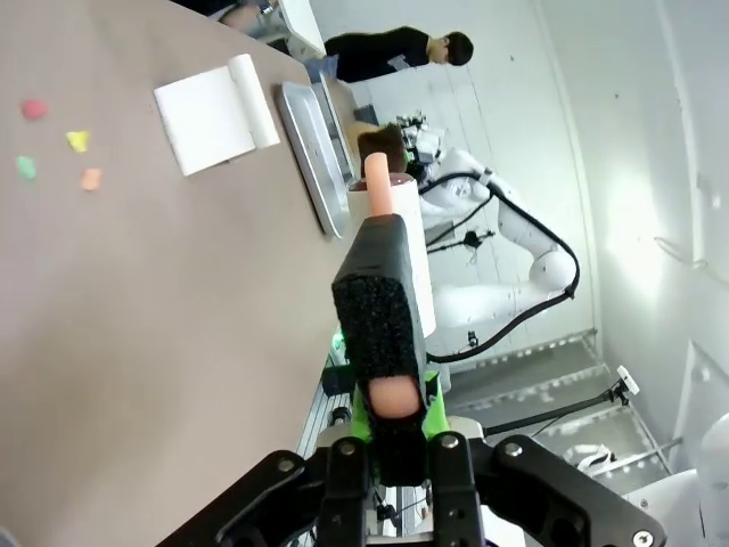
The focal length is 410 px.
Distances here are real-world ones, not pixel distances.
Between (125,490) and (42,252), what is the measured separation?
0.168 metres

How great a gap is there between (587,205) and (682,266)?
1.657m

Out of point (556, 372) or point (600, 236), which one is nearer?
point (600, 236)

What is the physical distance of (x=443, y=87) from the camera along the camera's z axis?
11.606ft

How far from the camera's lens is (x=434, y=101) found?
361.4 centimetres

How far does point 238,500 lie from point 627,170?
11.340 ft

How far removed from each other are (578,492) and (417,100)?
404.6 cm

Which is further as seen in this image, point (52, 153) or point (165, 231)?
point (165, 231)

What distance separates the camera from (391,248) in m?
0.110

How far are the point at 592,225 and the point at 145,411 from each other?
430.4cm

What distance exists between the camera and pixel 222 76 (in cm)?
38.6

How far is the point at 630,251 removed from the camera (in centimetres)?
303.7

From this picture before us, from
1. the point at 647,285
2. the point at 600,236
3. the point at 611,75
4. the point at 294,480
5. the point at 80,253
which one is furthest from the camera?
the point at 600,236

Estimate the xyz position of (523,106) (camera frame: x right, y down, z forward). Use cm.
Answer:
(144.7, -181.1, 349.5)

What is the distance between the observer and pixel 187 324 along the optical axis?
13.90 inches

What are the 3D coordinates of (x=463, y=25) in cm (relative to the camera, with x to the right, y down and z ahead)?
(85.3, -254.7, 325.6)

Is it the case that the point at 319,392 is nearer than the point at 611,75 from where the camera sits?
Yes

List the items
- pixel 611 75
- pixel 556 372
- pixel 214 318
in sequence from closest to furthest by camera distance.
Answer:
pixel 214 318 < pixel 611 75 < pixel 556 372

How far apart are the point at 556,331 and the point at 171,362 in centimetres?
472.4

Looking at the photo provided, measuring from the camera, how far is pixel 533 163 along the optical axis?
145.70 inches

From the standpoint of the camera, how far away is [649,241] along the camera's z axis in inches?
104.42

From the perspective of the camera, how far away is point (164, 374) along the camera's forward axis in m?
0.304

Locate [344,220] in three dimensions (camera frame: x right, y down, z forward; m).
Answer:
(-0.076, -0.200, 1.085)
